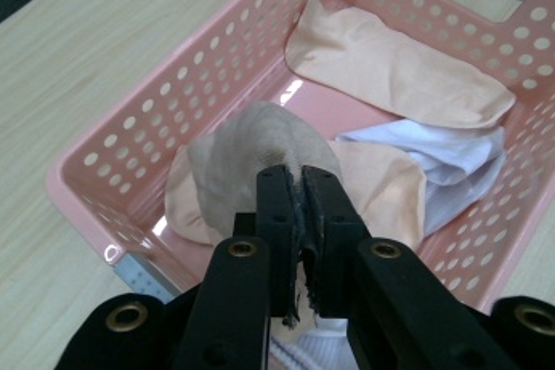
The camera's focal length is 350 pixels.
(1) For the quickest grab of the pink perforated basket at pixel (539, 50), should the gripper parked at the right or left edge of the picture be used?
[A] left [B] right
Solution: B
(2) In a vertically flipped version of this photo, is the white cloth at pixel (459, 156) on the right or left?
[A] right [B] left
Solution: A
